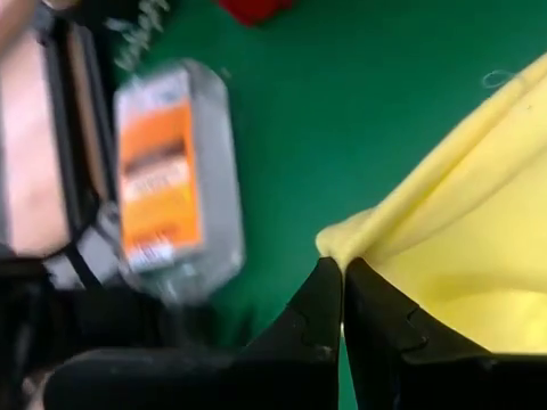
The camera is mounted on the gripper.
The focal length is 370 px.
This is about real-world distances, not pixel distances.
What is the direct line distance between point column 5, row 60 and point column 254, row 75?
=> Approx. 15.8 inches
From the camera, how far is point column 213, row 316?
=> Approx. 9.6 inches
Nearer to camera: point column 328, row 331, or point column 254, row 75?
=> Point column 328, row 331
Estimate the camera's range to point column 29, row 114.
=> Approx. 17.0 inches
